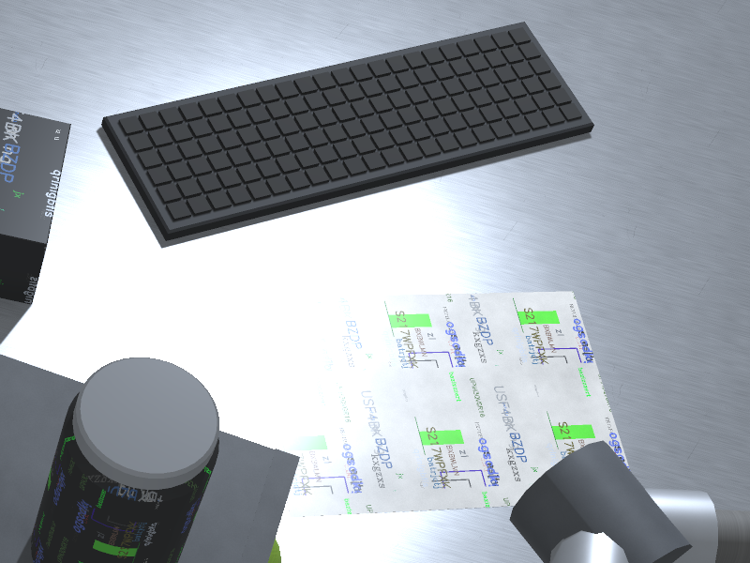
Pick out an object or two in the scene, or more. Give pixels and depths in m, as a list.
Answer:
- keyboard (343, 129): 2.148 m

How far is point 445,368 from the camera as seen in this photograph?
203.5 centimetres

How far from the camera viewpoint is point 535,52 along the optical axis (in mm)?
2263

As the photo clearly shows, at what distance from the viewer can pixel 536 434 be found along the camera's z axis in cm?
201.7

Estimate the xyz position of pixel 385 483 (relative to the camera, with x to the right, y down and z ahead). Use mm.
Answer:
(9, 160, 1949)

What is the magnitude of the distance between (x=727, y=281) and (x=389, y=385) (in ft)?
1.155

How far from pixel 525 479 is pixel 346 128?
1.194 feet

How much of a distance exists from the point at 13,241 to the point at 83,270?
0.107m

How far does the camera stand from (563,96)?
2.238 m

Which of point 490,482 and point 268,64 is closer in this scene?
point 490,482

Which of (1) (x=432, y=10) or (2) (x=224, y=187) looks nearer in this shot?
(2) (x=224, y=187)

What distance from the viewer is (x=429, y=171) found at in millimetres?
2156

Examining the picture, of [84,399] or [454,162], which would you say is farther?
[454,162]

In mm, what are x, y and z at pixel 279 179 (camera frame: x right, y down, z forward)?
(-81, -86, 2090)

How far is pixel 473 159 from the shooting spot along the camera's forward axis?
217.6 cm

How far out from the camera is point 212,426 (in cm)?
133.1

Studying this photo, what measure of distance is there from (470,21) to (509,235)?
0.252m

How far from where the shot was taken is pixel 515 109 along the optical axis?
221.2 centimetres
